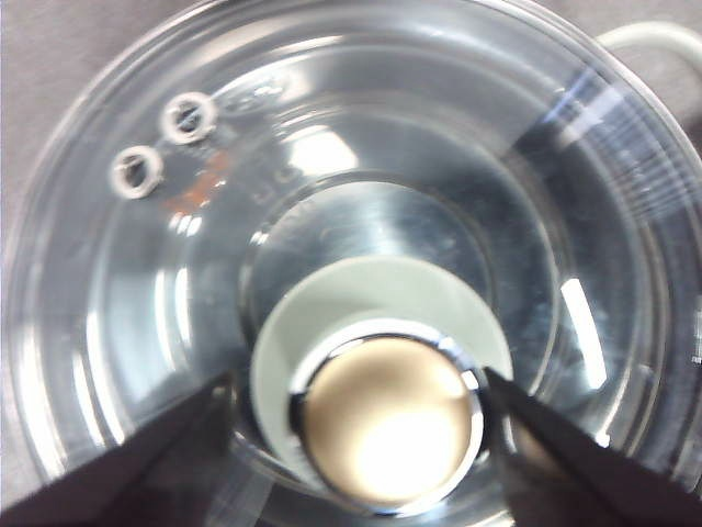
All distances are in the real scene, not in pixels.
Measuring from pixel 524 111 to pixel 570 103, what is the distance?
0.67 inches

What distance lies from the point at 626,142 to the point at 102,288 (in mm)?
191

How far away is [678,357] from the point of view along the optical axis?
0.577 feet

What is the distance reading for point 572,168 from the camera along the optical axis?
0.19 m

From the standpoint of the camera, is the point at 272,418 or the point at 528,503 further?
the point at 272,418

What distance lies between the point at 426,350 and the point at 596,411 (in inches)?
5.49

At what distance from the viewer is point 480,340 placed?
0.405ft

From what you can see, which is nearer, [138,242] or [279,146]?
[138,242]

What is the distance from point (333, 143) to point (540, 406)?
16.7cm

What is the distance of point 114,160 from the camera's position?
0.16 meters

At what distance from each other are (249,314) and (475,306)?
17.0 centimetres

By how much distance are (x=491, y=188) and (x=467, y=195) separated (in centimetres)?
1.2

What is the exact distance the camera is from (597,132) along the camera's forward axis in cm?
17.0

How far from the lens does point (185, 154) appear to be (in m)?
0.17

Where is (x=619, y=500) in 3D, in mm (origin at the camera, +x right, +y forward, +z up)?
(36, 72, -34)

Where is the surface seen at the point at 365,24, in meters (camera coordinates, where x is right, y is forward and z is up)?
(0.000, 0.161, 0.076)

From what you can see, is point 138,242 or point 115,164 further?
point 138,242

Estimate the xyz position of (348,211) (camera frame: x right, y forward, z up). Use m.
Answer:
(-0.009, 0.261, 0.027)

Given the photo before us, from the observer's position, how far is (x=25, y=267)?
16.2cm

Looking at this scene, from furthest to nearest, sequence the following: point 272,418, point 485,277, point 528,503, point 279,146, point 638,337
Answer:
point 485,277 → point 279,146 → point 638,337 → point 272,418 → point 528,503

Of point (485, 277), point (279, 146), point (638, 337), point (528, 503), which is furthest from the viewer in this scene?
point (485, 277)

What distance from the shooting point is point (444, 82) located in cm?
18.8

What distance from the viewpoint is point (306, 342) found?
0.415 feet
